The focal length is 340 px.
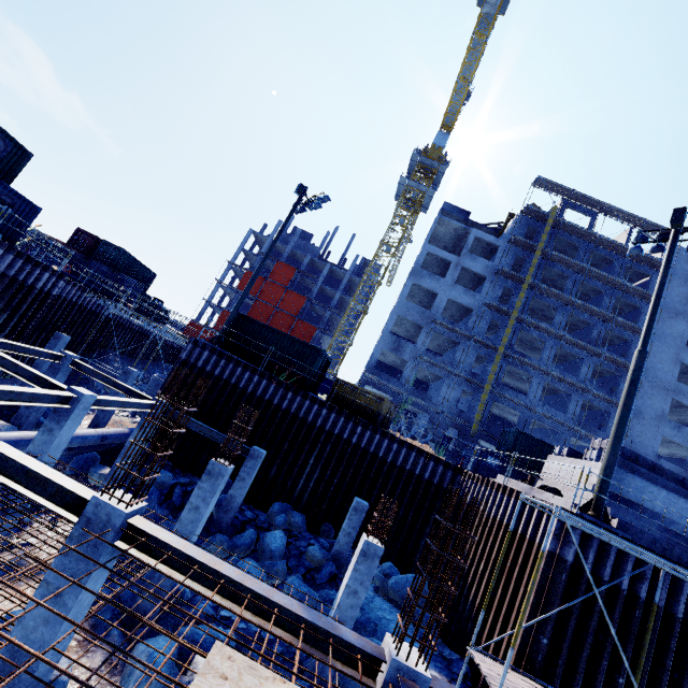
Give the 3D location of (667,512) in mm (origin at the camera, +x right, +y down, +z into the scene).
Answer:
(11819, 6155, 12586)

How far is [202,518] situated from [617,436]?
1268 cm

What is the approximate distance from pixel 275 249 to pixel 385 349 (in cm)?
4160

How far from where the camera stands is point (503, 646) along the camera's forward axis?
31.2 feet

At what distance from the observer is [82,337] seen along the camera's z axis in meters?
27.3

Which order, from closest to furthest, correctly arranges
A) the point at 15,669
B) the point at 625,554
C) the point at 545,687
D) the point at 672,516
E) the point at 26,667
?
1. the point at 26,667
2. the point at 15,669
3. the point at 545,687
4. the point at 625,554
5. the point at 672,516

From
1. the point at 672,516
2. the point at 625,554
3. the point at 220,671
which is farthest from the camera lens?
the point at 672,516

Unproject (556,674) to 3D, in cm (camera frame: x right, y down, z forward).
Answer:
(532, 828, 862)

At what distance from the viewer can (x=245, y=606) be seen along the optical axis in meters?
5.20

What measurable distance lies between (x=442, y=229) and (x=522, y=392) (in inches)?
867

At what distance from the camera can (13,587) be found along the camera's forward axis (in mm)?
3438

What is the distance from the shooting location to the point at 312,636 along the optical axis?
16.8ft

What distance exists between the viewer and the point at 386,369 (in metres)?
42.4

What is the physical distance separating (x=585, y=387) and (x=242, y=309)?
5396 centimetres

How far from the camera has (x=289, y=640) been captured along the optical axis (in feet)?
16.4

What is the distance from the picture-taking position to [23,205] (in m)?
17.8

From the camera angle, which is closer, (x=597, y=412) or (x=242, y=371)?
(x=242, y=371)

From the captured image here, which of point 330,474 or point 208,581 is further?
point 330,474

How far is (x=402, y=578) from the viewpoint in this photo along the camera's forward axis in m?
13.2

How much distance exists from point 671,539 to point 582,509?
5858mm

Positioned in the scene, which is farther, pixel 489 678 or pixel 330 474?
pixel 330 474

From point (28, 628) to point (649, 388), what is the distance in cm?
4576

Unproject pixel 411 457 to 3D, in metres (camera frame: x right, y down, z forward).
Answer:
(3.39, 5.72, 17.34)
